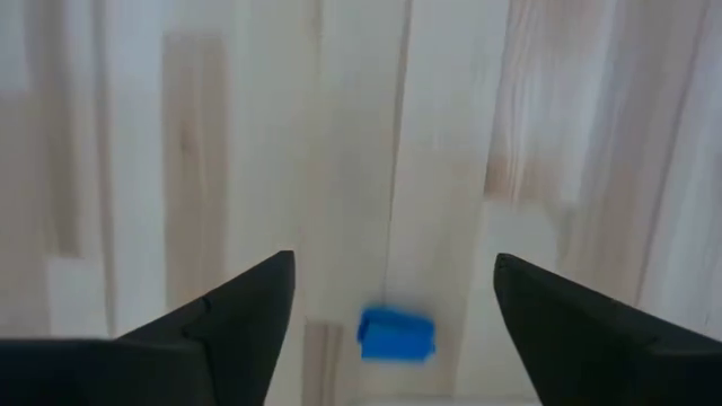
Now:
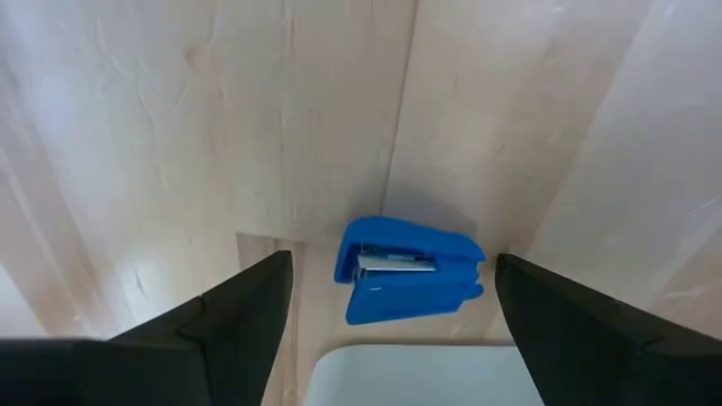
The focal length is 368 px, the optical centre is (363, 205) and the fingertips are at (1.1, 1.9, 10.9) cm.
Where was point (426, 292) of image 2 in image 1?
[404, 343]
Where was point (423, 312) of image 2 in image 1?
[403, 360]
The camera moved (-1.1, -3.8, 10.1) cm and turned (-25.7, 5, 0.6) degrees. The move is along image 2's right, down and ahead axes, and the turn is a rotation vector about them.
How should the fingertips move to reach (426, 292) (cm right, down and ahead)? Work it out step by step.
Match in image 1: (404, 343)
Lens distortion: small
Without the rotation = (404, 343) rotated by (25.7, -5, -0.6) degrees = (370, 171)
Parallax in y = 171 − 292 = -121 px
Pixels from centre = 171 − 205 = -34 px
Depth = (focal length × move down − pixels from centre × move ahead) ÷ parallax = (368 × (-3.8) − (-34) × 10.1) ÷ (-121) = (-1398.4 − (-343.4)) ÷ (-121) = -1055 ÷ (-121) = 8.7 cm
Right of the camera = (x − centre x) × depth ÷ focal length = (426 − 363) × 8.7 ÷ 368 = 1.5 cm
Down from the camera = (y − centre y) × depth ÷ focal length = (292 − 205) × 8.7 ÷ 368 = 2.1 cm
From the fingertips = (right, down, depth) − fingertips = (1.5, 2.1, 8.7) − (1.1, 1.9, 10.9) = (0.4, 0.2, -2.2) cm
Between the fingers? yes
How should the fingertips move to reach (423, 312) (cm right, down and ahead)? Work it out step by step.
Match in image 1: (403, 360)
Lens distortion: small
Without the rotation = (403, 360) rotated by (25.7, -5, -0.6) degrees = (369, 186)
Parallax in y = 186 − 312 = -126 px
Pixels from centre = 186 − 205 = -19 px
Depth = (focal length × move down − pixels from centre × move ahead) ÷ parallax = (368 × (-3.8) − (-19) × 10.1) ÷ (-126) = (-1398.4 − (-191.9)) ÷ (-126) = -1206.5 ÷ (-126) = 9.6 cm
Right of the camera = (x − centre x) × depth ÷ focal length = (423 − 363) × 9.6 ÷ 368 = 1.6 cm
Down from the camera = (y − centre y) × depth ÷ focal length = (312 − 205) × 9.6 ÷ 368 = 2.8 cm
From the fingertips = (right, down, depth) − fingertips = (1.6, 2.8, 9.6) − (1.1, 1.9, 10.9) = (0.5, 0.9, -1.3) cm
Between the fingers? yes
